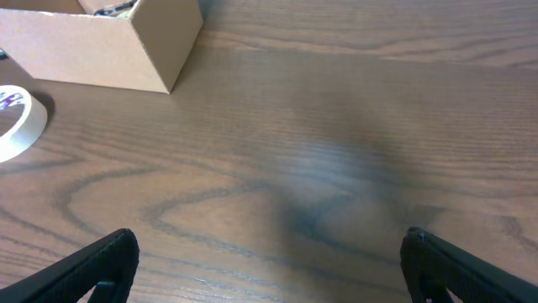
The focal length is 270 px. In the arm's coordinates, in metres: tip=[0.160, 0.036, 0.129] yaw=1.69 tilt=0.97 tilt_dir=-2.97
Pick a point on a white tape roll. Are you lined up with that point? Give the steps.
White tape roll: pixel (21, 135)
Spot straight below the gripper: (279, 285)
Offset right in the image: about -0.272 m
Offset up in the image: about 0.139 m
Image right, in the arm's axes = (cos(yaw), sin(yaw)) = (cos(1.69), sin(1.69)) = (-0.119, 0.993)
Image up, in the arm's axes = (-sin(yaw), cos(yaw)) = (-0.993, -0.119)
Move = offset right * image right + offset up * image up = -0.272 * (-0.119, 0.993) + 0.139 * (-0.993, -0.119) = (-0.106, -0.287) m
Target = tip + move = (0.160, 0.036) + (-0.106, -0.287) = (0.054, -0.251) m
Length of the move = sqrt((-0.106)^2 + (-0.287)^2) = 0.306 m
Lined up (within 0.02 m)? 0.306 >= 0.02, so no
